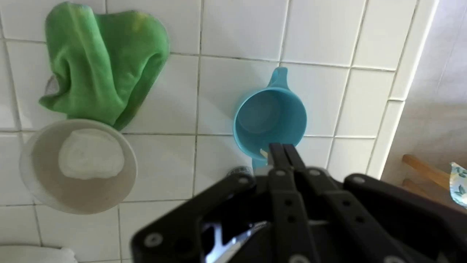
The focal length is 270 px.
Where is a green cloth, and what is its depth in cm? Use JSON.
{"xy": [109, 51], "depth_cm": 31.9}
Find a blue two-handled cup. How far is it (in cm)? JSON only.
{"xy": [270, 119], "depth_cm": 39.7}
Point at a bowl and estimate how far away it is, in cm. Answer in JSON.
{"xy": [78, 196], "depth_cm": 34.2}
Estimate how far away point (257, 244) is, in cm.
8.6
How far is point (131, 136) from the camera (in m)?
0.372
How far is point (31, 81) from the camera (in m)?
0.325
